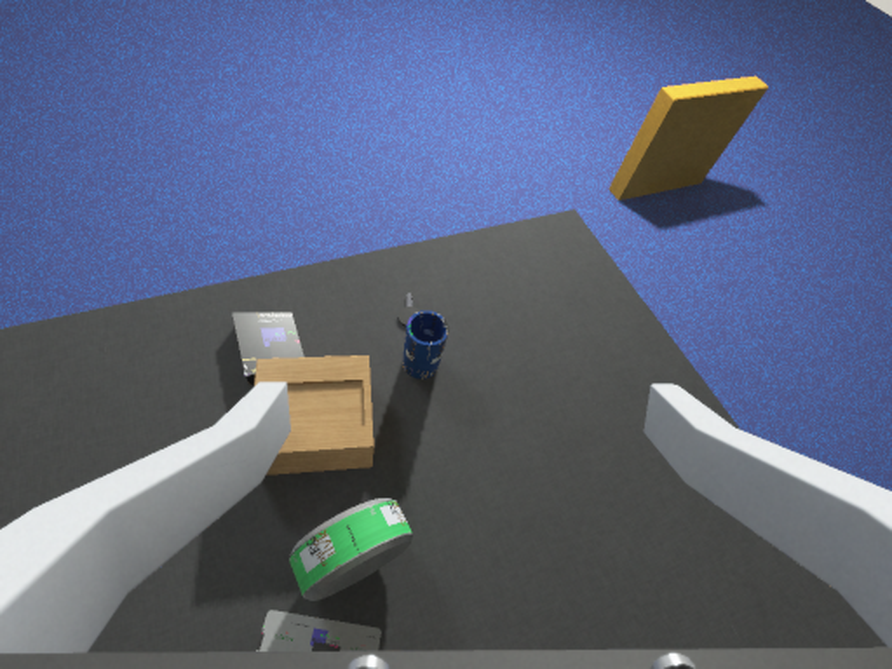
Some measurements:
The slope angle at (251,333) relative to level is 20°.
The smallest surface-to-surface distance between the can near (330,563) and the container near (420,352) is 5 inches.
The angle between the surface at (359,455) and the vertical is 1°.
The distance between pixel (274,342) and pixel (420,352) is 6 inches.
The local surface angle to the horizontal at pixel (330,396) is 0°.
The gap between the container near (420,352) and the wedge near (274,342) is 4 inches.
